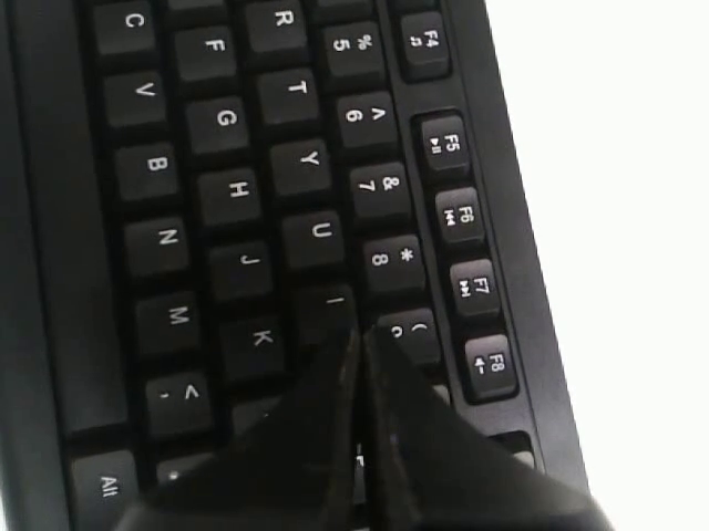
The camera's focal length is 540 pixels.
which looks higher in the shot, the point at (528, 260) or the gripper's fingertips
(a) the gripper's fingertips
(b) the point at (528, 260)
b
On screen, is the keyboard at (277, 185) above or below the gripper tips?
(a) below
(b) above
b
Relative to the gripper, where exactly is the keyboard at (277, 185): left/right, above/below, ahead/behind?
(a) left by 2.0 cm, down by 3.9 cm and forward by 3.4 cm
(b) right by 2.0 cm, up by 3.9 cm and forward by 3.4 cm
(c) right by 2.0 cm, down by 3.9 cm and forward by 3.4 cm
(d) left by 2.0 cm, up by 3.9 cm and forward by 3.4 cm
d
